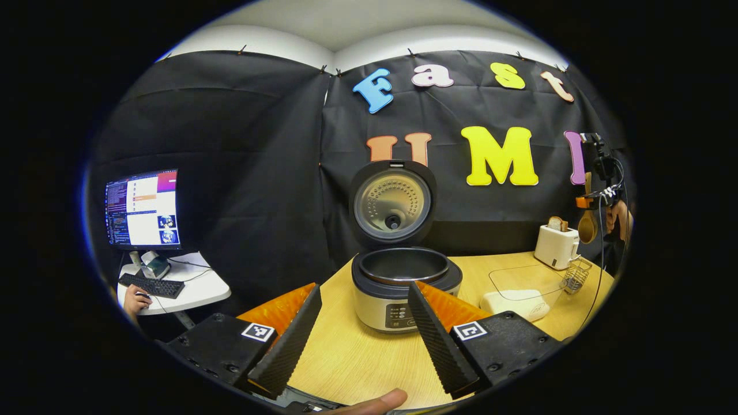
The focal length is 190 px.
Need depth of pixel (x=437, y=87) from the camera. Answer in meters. Its depth is about 0.655 meters.
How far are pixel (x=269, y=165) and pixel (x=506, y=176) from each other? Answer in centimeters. Estimated: 103.1 centimeters.
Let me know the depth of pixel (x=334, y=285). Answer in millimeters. It's 499 millimeters away.
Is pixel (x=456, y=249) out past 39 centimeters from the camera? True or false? True
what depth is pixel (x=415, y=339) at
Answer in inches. 9.7 inches, roughly.
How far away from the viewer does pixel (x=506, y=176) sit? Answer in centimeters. About 55.5 centimeters from the camera.
